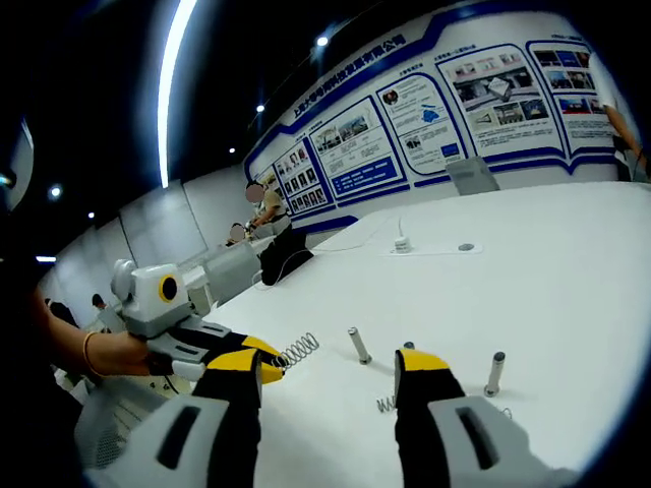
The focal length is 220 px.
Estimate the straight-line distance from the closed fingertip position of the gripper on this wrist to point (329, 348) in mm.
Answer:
209

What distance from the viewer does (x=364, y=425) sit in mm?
165

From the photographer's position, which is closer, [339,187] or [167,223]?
[339,187]

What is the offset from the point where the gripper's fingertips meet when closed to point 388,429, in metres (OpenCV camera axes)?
(0.054, 0.114, 0.025)

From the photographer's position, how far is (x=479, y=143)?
1.430 m

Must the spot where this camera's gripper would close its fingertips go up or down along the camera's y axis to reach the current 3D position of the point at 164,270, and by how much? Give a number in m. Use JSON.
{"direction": "up", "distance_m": 0.043}

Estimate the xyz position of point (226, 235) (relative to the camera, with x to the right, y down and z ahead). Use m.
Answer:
(-2.337, -0.366, 4.454)

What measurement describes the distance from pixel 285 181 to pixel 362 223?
117.87 inches

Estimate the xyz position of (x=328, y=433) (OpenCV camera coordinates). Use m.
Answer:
(-0.001, 0.195, 0.167)

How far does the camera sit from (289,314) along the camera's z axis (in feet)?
1.544

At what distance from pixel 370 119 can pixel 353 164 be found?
653 millimetres

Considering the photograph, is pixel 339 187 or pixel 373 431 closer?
pixel 373 431

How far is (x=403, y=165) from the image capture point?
2.132m

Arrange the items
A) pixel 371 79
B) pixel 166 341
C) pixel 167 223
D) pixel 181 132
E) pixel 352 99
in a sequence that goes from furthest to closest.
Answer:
pixel 167 223, pixel 181 132, pixel 352 99, pixel 371 79, pixel 166 341

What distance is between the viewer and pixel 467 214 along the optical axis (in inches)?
24.74

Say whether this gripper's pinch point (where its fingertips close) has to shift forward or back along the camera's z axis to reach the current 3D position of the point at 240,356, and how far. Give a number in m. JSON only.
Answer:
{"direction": "back", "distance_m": 0.034}

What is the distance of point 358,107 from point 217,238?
3880 mm

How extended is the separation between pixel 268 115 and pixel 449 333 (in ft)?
13.379

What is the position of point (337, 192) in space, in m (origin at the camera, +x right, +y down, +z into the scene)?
(0.114, -0.857, 3.034)

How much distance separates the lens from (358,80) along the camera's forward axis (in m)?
1.871

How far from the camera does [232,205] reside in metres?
4.562

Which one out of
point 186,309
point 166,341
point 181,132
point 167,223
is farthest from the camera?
point 167,223

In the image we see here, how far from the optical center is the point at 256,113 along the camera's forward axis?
312.0cm

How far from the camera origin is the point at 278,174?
12.385 ft

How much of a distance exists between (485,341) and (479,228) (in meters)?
0.408

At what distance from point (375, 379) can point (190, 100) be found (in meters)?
3.391

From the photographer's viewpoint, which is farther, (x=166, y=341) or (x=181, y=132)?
(x=181, y=132)
